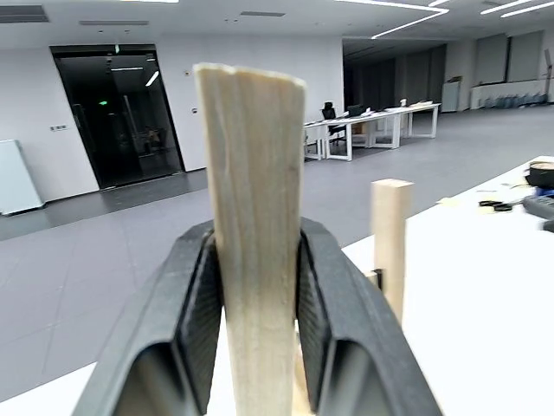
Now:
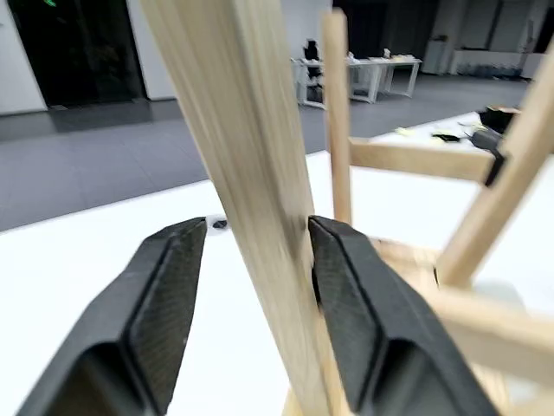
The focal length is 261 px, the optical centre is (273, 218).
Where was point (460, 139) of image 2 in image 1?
[511, 207]
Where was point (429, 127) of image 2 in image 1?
[474, 191]
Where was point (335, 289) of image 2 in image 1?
on the gripper
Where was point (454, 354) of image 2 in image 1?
on the gripper
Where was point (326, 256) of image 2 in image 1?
on the gripper
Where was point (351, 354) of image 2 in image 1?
on the gripper
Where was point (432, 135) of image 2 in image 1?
[479, 203]
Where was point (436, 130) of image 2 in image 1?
[482, 195]
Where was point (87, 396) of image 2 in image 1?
on the gripper
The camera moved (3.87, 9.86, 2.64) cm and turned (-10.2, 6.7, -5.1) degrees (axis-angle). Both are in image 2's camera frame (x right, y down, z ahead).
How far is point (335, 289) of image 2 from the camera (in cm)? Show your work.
In image 1: it moves with the camera, so can't triangulate
Estimated depth ~ 7.0 cm
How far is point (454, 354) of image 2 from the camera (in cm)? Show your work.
In image 1: it moves with the camera, so can't triangulate
Estimated depth ~ 4.6 cm
